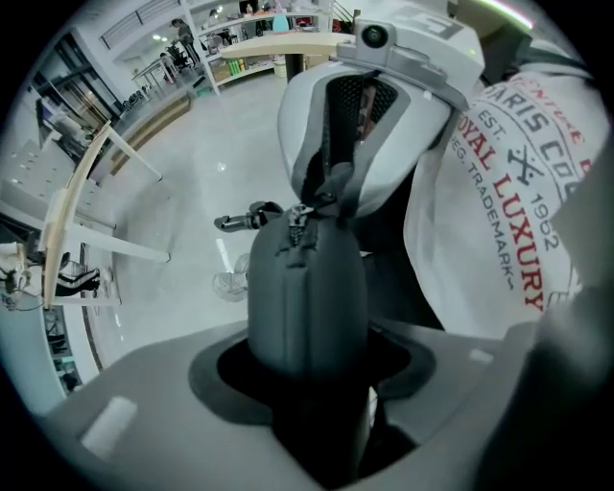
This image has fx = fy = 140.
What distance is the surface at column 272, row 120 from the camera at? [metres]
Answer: 0.921 m
